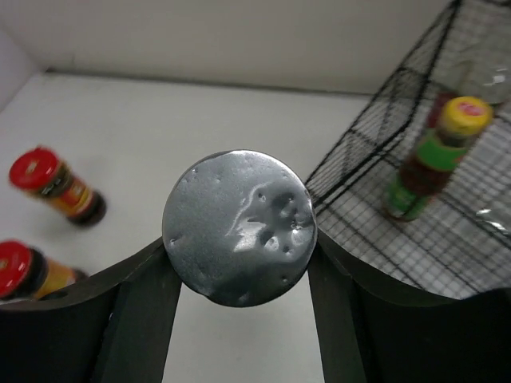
**What does the silver-lidded white shaker at <239, 227> measure across?**
Somewhere near 2.2 inches.

**Is the yellow-capped dark sauce bottle at <435, 159> nearer to the camera than the silver-lidded white shaker at <239, 227>, or the other way round?**
The silver-lidded white shaker is closer.

